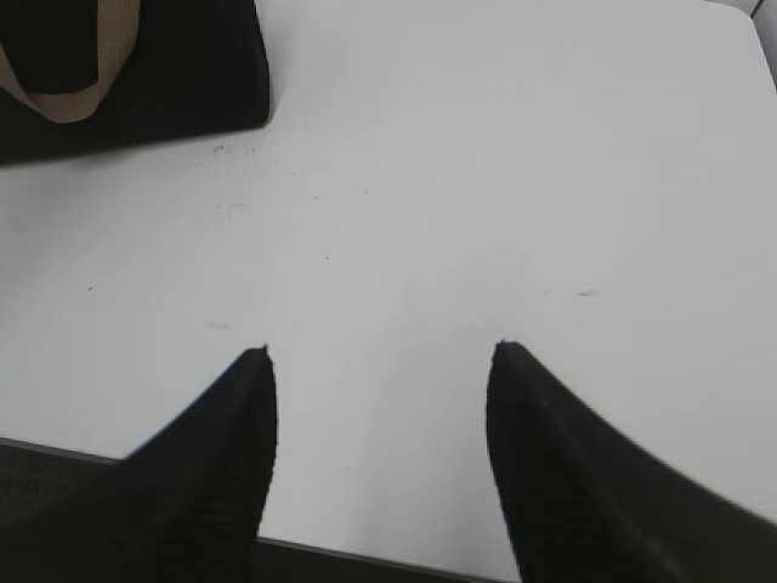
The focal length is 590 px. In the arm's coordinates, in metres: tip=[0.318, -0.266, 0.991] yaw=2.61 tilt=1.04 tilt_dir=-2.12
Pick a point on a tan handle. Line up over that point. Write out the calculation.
Tan handle: pixel (79, 106)
Where the gripper would land: (367, 572)
Offset right in the image ~ -0.195 m
Offset up in the image ~ 0.277 m
Image right, in the arm's axes = (cos(yaw), sin(yaw)) = (cos(2.61), sin(2.61)) = (-0.862, 0.507)
Image up, in the arm's axes = (-sin(yaw), cos(yaw)) = (-0.507, -0.862)
Move = offset right * image right + offset up * image up = -0.195 * (-0.862, 0.507) + 0.277 * (-0.507, -0.862) = (0.028, -0.338) m
New position = tip + move = (0.318, -0.266) + (0.028, -0.338) = (0.346, -0.604) m
Length of the move = sqrt(0.028**2 + (-0.338)**2) = 0.339 m
Already lined up (within 0.02 m)? 0.339 >= 0.02, so no
